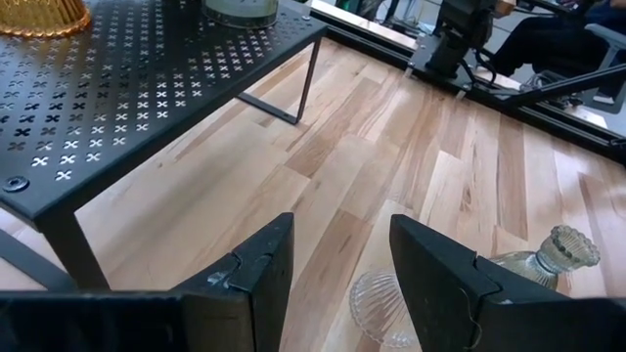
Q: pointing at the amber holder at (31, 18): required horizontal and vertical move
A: left 21.2 centimeters, up 8.7 centimeters
